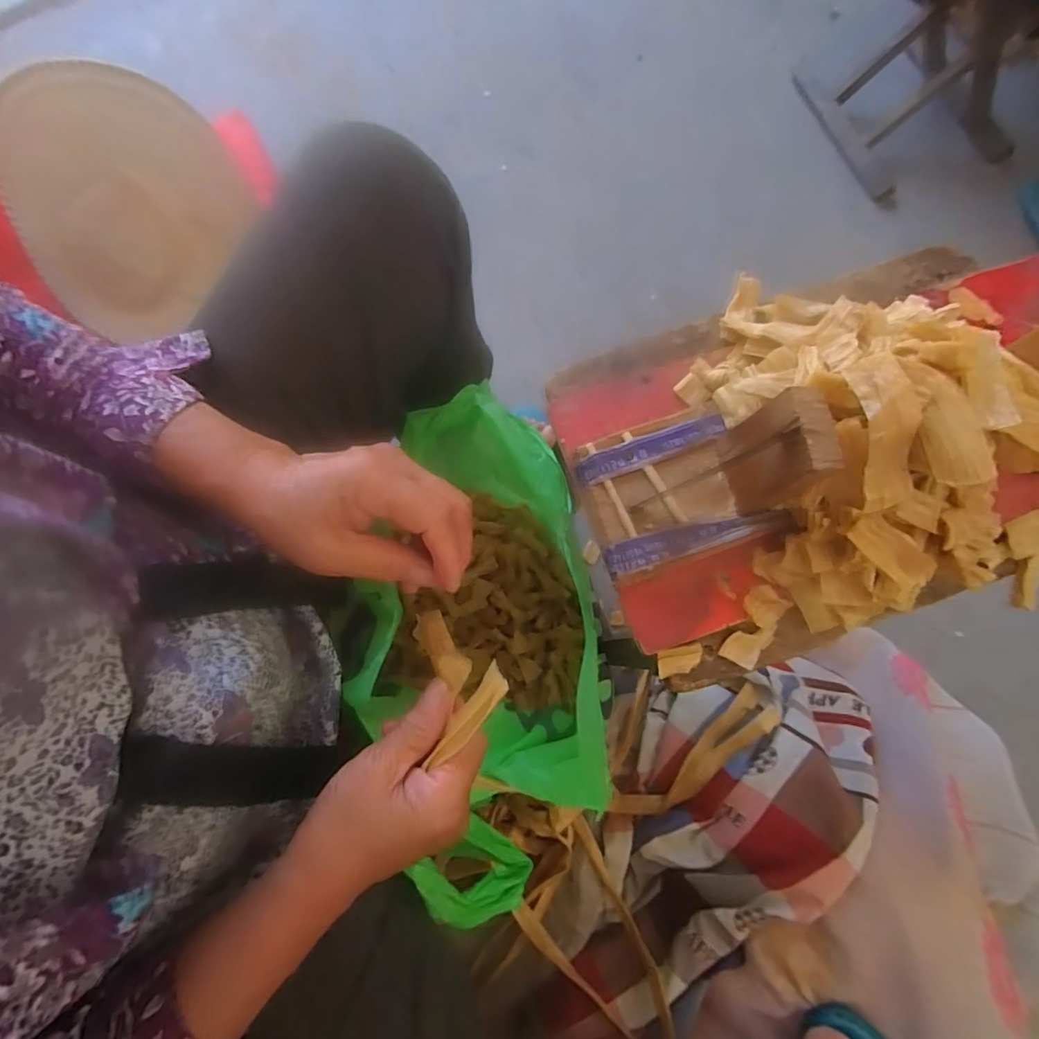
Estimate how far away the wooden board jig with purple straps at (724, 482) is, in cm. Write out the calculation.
Edge pixels: (587, 520), (837, 434)
True size ≈ 13.9 cm
Size in pixels = √((837 − 587)² + (520 − 434)²) = 264 px
Focal length ≈ 530 px
Depth = focal length × true size ÷ size in pixels = 530 × 13.9 ÷ 264 = 27.9 cm
